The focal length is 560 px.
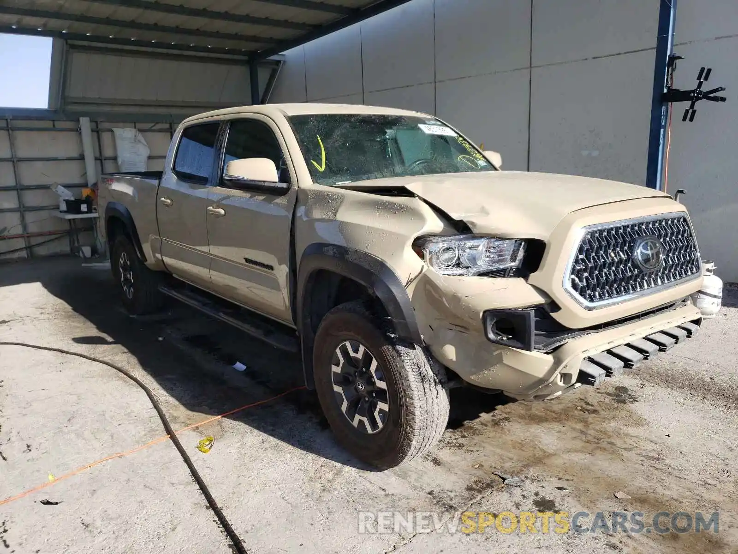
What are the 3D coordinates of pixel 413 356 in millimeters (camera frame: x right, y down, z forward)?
(213, 375, 2641)

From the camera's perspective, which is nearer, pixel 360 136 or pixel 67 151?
pixel 360 136

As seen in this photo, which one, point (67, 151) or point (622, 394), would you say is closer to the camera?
point (622, 394)

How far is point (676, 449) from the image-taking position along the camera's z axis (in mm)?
3154

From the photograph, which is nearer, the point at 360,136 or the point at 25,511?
the point at 25,511

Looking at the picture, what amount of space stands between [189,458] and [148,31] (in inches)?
371

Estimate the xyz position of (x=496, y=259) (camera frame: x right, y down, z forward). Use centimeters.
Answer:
(58, -8, 253)

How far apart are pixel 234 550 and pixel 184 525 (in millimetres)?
329

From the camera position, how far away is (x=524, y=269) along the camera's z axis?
99.9 inches

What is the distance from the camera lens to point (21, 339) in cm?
560

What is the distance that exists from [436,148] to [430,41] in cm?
646

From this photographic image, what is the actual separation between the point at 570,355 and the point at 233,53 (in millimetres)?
11976

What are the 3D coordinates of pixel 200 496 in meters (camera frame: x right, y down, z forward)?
(-0.85, 1.11, 2.83)

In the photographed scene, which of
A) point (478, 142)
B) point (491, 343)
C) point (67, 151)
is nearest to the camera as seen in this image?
point (491, 343)

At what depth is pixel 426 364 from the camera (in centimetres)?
266

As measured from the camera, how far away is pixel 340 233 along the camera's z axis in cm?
292

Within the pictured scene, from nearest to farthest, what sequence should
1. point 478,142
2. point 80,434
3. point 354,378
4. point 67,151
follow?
point 354,378, point 80,434, point 478,142, point 67,151

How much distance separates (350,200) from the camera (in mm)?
2951

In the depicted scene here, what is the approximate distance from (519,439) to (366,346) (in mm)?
1214

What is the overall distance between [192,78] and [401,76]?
18.2ft

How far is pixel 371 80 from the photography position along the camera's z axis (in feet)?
36.2

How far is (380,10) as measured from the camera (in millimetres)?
9367

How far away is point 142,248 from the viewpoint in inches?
218
